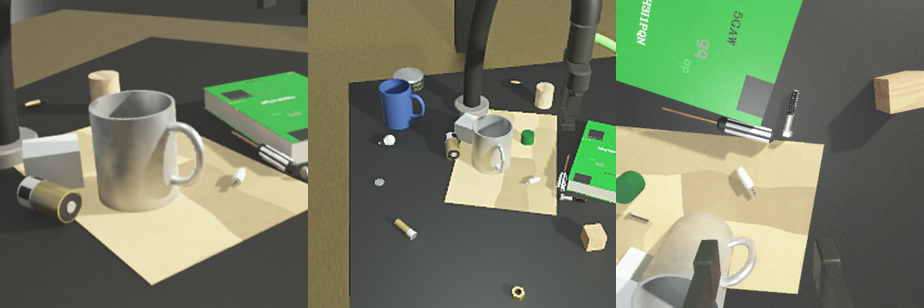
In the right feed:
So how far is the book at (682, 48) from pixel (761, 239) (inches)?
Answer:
9.6 inches.
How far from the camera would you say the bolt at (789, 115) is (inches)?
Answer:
10.4 inches.
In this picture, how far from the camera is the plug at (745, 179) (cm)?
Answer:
28.6 centimeters.
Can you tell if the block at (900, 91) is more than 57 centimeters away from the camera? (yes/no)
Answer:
No.
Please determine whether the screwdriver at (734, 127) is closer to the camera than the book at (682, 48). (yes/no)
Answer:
No.
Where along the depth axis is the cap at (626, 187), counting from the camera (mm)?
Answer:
271 millimeters.
